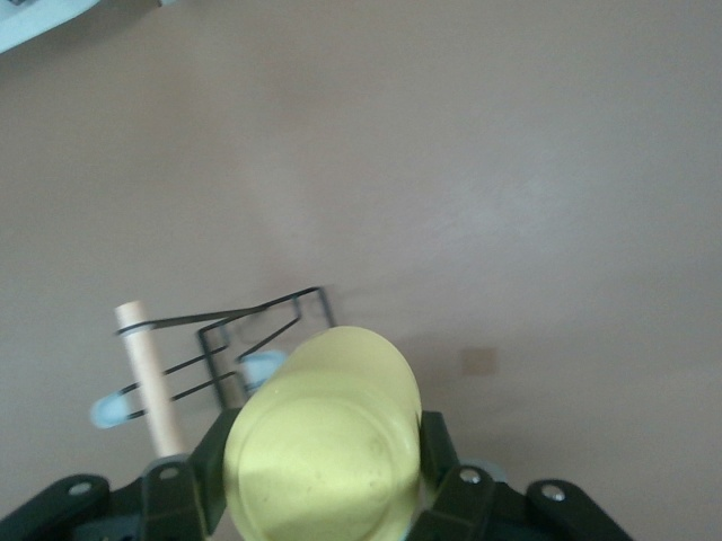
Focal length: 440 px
Of the spot at pixel (396, 425) and the spot at pixel (606, 94), which one is farther from the camera? spot at pixel (606, 94)
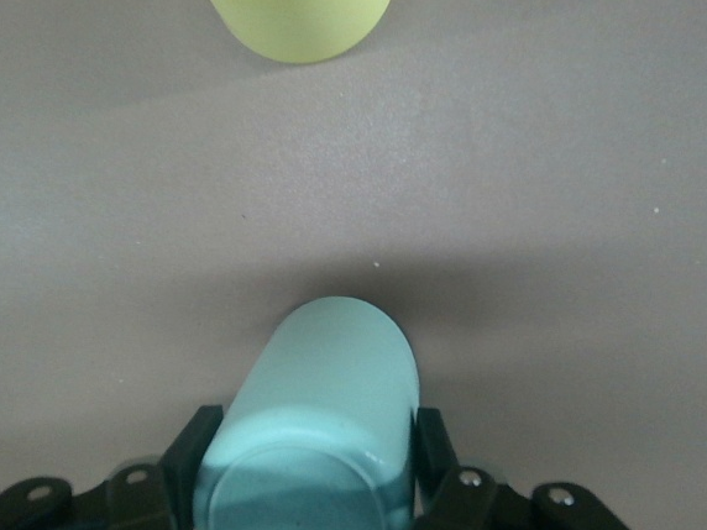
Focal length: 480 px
Of the spot at pixel (160, 335) and the cup @ (320, 435), which one is farther from the camera? spot at pixel (160, 335)
